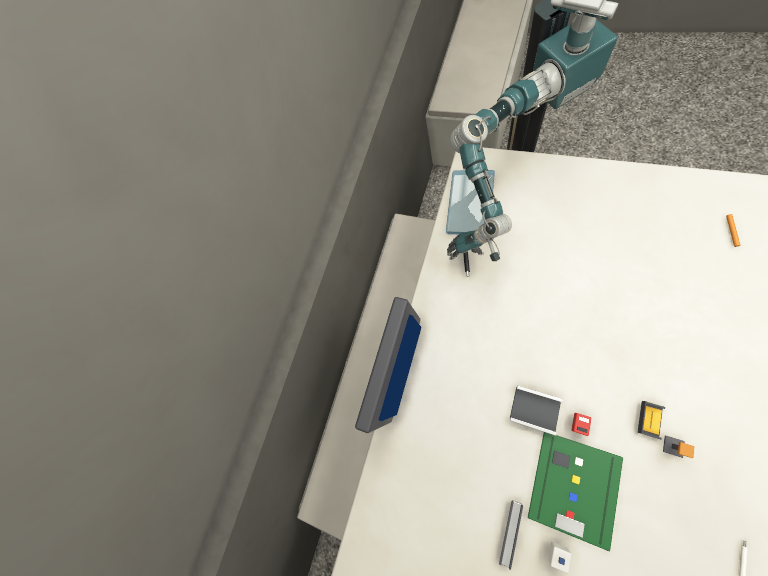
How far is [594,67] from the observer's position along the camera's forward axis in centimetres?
119.0

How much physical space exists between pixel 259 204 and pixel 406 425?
0.94 metres

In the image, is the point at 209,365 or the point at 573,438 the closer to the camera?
the point at 209,365

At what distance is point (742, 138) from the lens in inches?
81.42

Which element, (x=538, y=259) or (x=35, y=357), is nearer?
(x=35, y=357)

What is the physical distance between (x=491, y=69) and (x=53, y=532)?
8.467 feet

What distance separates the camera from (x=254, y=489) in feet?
3.88

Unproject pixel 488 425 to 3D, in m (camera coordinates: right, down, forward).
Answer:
(0.376, 0.495, 1.197)

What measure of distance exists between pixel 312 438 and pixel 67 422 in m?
1.06

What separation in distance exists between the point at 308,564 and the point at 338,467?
86.8cm

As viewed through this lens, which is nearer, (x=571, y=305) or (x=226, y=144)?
(x=226, y=144)

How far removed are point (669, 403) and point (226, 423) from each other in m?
1.45

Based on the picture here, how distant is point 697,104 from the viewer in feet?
7.19

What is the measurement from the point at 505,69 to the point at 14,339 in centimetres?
237.7

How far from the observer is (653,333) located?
3.794 ft

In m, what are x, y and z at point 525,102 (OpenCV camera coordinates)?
(0.495, -0.649, 1.163)

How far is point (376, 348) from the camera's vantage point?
1.68 meters

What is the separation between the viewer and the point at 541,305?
49.92 inches

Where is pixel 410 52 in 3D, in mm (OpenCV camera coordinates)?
(128, -1141, 1611)

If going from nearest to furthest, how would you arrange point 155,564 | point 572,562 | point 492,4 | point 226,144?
1. point 226,144
2. point 155,564
3. point 572,562
4. point 492,4

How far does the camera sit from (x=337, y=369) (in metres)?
1.66

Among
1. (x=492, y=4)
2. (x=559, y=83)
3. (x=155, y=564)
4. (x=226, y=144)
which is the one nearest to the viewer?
(x=226, y=144)

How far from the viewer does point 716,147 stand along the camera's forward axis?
208.9 cm
